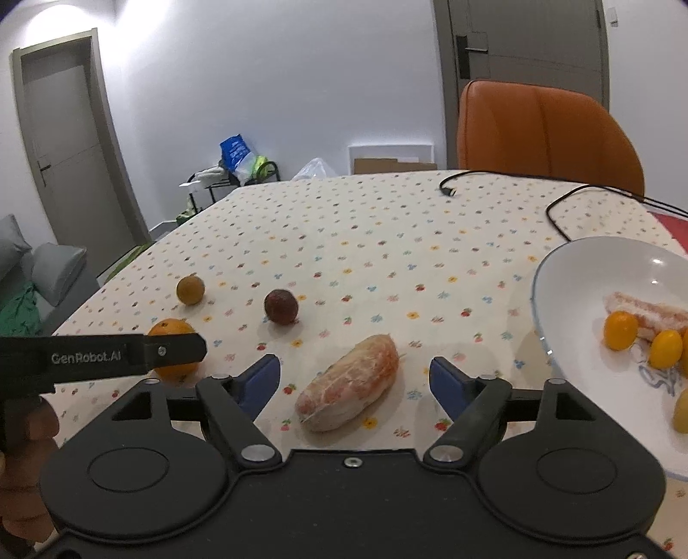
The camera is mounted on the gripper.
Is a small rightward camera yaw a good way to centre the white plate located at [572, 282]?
yes
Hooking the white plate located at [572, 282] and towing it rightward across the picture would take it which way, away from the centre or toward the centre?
away from the centre
